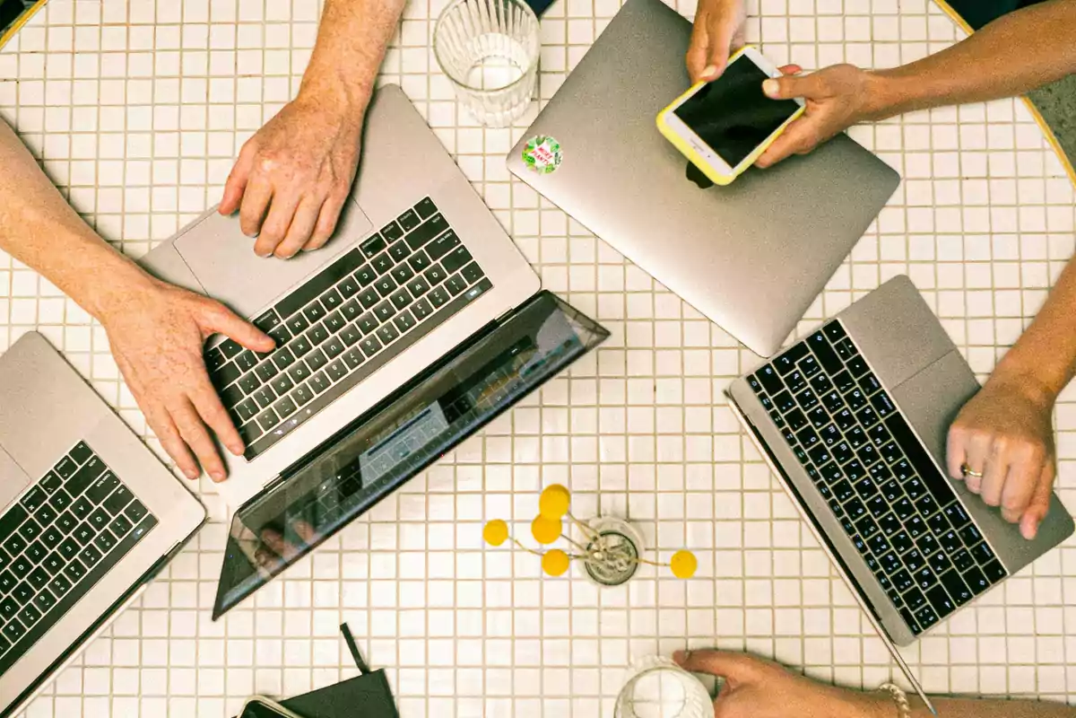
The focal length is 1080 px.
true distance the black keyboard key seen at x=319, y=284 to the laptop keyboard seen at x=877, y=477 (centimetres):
50
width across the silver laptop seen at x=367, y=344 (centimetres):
30
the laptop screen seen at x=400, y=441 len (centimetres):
37
